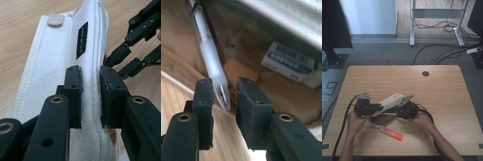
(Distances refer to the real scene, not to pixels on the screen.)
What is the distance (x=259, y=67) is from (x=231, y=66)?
0.076 ft

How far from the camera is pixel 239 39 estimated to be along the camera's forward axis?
14.3 cm

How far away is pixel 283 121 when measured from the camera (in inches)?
2.78

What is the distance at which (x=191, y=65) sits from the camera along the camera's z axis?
0.425 ft

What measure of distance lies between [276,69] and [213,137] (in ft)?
0.230

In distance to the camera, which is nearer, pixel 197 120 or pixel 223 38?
pixel 197 120

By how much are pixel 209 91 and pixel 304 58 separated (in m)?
0.076

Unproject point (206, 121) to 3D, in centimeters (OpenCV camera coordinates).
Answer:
(-1.6, 1.9, 7.5)

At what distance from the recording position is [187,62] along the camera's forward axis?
0.131 m

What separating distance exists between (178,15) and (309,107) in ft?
0.440

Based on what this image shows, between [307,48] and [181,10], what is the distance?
4.43 inches

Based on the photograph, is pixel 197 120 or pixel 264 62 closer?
pixel 197 120

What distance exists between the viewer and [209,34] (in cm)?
13.4

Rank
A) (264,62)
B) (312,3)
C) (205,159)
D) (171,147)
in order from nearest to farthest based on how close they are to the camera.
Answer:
(171,147) → (312,3) → (205,159) → (264,62)

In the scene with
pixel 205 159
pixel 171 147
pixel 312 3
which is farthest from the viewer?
pixel 205 159

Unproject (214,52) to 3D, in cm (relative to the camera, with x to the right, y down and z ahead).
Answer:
(-2.1, -2.2, 12.7)

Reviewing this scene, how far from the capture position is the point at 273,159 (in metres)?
0.070

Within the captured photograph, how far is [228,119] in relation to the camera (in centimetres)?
12.6

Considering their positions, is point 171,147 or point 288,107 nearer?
point 171,147

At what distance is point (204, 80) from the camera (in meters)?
0.092

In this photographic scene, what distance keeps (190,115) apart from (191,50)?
8.1cm

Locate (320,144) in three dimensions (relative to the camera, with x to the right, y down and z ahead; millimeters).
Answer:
(25, 21, 60)

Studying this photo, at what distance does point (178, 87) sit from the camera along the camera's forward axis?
0.426 ft
